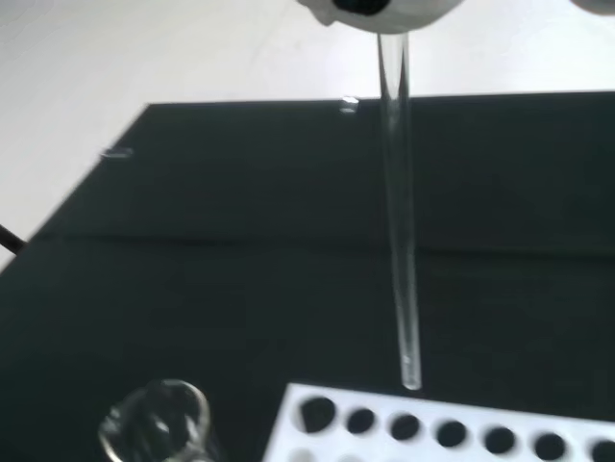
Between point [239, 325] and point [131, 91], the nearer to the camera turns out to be point [239, 325].
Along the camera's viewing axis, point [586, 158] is 703 millimetres out.
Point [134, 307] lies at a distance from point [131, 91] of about 558 millimetres.
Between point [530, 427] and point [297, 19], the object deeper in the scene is point [297, 19].
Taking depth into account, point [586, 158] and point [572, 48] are 309 millimetres apart.
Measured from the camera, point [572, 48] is 925 millimetres away.
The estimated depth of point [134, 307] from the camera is 620 millimetres.
